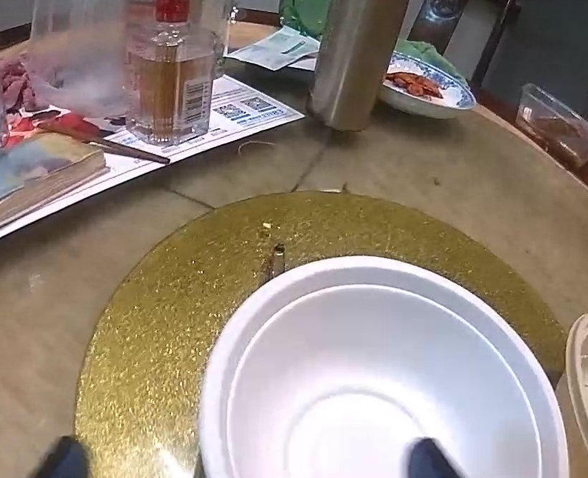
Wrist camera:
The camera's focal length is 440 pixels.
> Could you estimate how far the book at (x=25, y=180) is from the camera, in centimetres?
I'd say 23.7 centimetres.
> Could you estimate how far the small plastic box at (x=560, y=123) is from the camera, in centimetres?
I'd say 60.3 centimetres.
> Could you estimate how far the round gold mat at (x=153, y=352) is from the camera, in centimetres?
I'd say 20.0 centimetres.
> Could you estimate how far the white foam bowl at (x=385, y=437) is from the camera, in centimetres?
I'd say 18.6 centimetres.
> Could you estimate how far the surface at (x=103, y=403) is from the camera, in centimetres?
I'd say 17.5 centimetres.
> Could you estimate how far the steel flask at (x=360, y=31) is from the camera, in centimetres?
I'd say 34.0 centimetres.
